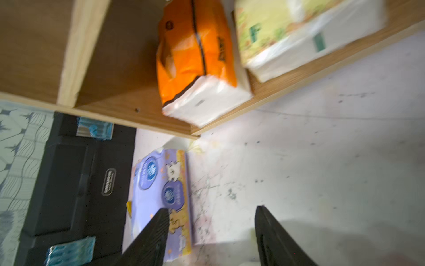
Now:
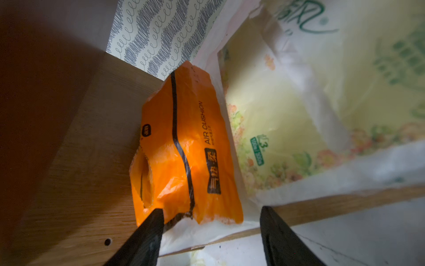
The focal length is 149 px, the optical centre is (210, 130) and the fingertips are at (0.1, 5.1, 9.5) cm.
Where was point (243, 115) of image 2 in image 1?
[247, 13]
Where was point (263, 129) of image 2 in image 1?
[259, 20]
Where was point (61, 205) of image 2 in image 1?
[104, 76]
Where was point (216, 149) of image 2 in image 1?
[224, 40]
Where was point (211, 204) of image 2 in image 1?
[219, 68]
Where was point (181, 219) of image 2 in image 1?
[199, 77]
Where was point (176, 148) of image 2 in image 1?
[195, 37]
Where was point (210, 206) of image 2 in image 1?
[219, 69]
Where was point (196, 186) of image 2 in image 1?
[208, 61]
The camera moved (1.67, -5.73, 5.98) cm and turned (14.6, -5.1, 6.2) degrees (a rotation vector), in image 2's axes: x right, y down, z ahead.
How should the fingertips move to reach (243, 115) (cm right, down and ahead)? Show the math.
Same point in image 1: (247, 13)
Lens distortion: small, but non-square pixels can throw off triangulation
Estimated depth: about 9.3 cm
Right of the camera = (x - centre x) * depth / focal length = (243 - 210) * 9.3 / 149 = 2.1 cm
Down from the camera = (y - centre y) * depth / focal length = (115 - 130) * 9.3 / 149 = -0.9 cm
Offset = (right, down, depth) - fingertips = (2.1, -0.9, 9.3) - (0.1, 5.1, 9.5) = (2.0, -6.0, -0.2) cm
Between the fingers? no
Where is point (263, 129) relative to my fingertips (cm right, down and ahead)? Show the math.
Same point in image 1: (259, 20)
Lens distortion: small, but non-square pixels can throw off triangulation
Estimated depth: about 8.0 cm
Right of the camera = (x - centre x) * depth / focal length = (263 - 210) * 8.0 / 149 = 2.8 cm
Down from the camera = (y - centre y) * depth / focal length = (129 - 130) * 8.0 / 149 = -0.1 cm
Offset = (right, down, depth) - fingertips = (2.8, -0.1, 8.0) - (0.1, 5.1, 9.5) = (2.7, -5.2, -1.5) cm
Between the fingers? no
